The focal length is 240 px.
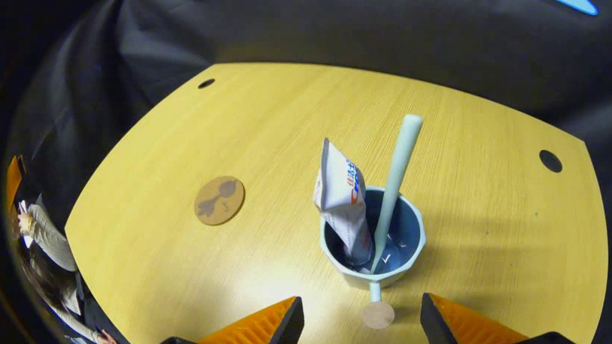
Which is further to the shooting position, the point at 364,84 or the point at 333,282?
the point at 364,84

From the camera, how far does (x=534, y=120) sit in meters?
0.327

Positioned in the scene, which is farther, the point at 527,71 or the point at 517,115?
the point at 517,115

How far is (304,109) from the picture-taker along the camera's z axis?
43.4 centimetres

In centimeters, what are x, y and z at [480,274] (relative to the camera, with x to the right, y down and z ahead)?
(18.9, 12.8, 18.9)

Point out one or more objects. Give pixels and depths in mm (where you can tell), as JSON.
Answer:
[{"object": "wooden desktop", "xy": [484, 236], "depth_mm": 216}, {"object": "round brown coaster", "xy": [220, 200], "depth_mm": 328}, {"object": "light green toothbrush", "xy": [395, 179], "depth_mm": 161}, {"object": "pale blue cup", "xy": [407, 249]}, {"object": "white toothpaste tube", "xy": [342, 202]}]

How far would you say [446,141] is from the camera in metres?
0.326

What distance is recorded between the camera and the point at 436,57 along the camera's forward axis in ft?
1.226

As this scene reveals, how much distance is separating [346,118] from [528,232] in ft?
1.145

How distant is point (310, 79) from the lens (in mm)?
510

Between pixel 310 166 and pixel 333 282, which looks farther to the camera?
pixel 310 166

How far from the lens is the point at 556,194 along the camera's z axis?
21.4 centimetres

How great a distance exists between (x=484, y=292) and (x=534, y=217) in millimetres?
148

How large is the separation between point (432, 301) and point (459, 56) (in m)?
0.473

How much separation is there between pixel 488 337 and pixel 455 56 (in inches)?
19.52

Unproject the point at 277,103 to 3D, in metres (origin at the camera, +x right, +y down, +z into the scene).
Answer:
(-0.063, -0.156, 0.464)

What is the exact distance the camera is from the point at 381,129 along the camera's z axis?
1.202 ft

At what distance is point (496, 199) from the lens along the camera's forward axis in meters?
0.241
